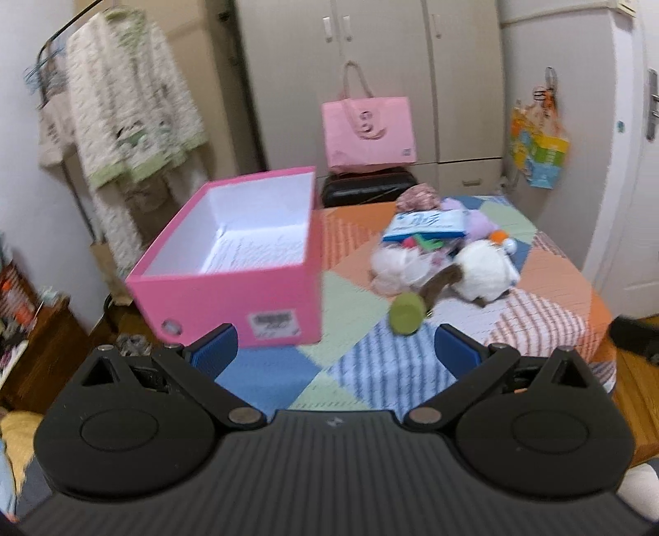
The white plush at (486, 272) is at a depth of 0.316 metres.
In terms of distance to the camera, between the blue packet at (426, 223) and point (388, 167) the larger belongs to point (388, 167).
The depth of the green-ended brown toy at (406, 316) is 0.315 metres.
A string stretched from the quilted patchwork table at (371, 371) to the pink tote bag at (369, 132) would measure 0.921 metres.
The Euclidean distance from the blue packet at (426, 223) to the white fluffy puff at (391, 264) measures 0.106 metres.
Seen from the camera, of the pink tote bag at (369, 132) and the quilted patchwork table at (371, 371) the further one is the pink tote bag.
